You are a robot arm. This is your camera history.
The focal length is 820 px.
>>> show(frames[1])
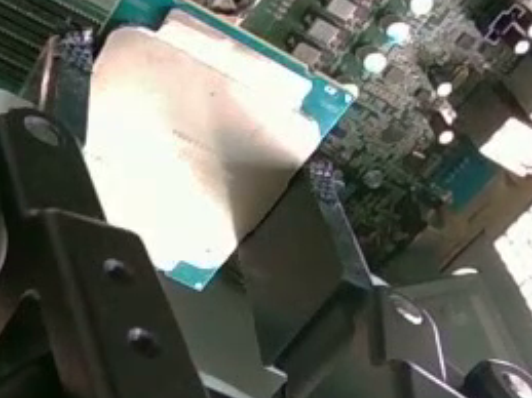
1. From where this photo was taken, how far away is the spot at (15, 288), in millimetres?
90 mm
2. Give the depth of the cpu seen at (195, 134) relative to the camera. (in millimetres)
147 mm
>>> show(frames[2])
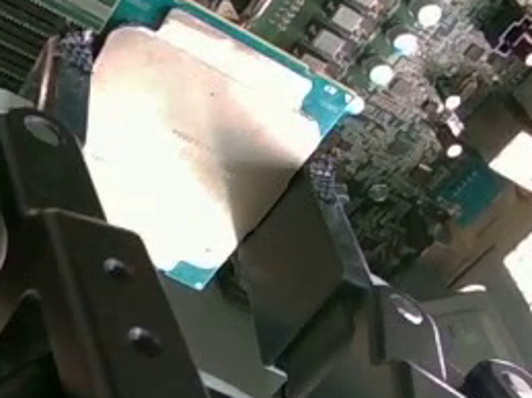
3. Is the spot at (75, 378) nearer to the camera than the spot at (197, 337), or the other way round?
The spot at (75, 378)
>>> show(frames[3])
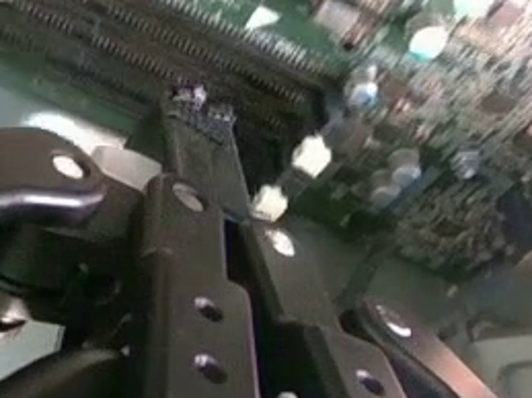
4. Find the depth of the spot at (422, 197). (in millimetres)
249 mm
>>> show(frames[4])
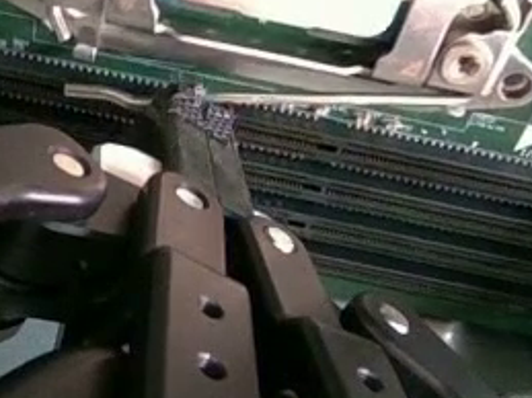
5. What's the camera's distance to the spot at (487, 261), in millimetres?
185 mm
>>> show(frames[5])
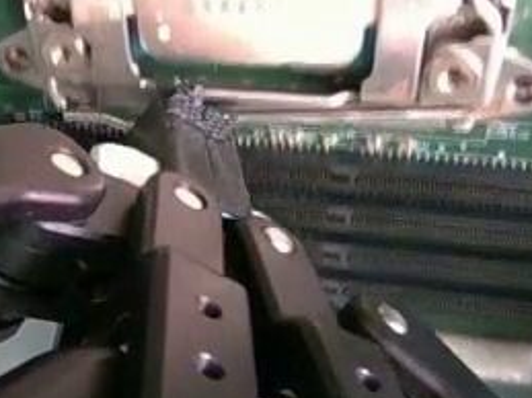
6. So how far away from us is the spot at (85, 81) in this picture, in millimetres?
154 mm
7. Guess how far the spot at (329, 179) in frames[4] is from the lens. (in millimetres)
170 mm
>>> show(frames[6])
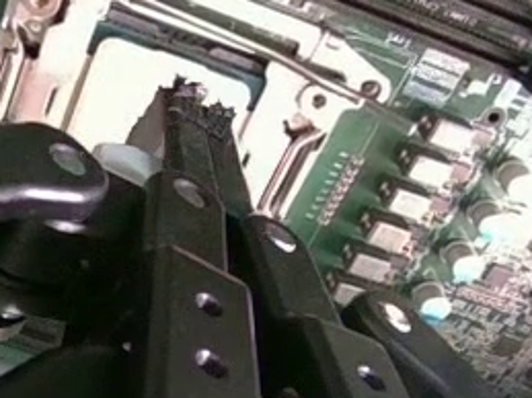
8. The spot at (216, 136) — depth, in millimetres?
156 mm
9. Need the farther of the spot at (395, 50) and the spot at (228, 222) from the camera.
The spot at (395, 50)
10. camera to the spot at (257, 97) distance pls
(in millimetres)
197 mm
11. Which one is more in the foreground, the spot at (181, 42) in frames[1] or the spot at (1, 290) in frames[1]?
The spot at (1, 290) in frames[1]
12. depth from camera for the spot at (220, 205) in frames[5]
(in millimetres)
129 mm
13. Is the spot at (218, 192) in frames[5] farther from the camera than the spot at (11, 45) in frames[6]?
Nope
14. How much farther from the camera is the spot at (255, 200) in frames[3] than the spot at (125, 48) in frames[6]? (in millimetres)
41 mm
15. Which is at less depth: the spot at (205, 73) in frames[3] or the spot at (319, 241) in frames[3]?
The spot at (205, 73) in frames[3]
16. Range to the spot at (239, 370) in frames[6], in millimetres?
86 mm
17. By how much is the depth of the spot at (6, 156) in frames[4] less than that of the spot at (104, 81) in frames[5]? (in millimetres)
48 mm
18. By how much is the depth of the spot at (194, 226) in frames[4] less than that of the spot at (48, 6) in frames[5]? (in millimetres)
30 mm
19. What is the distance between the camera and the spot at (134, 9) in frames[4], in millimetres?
142 mm
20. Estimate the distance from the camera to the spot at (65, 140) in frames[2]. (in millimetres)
109 mm
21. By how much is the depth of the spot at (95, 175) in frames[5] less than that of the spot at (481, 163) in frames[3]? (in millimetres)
128 mm
